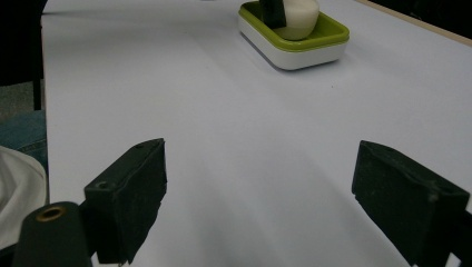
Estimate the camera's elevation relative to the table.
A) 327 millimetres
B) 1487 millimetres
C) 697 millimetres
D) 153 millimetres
D) 153 millimetres

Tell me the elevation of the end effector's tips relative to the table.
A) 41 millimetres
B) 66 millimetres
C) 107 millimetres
B) 66 millimetres

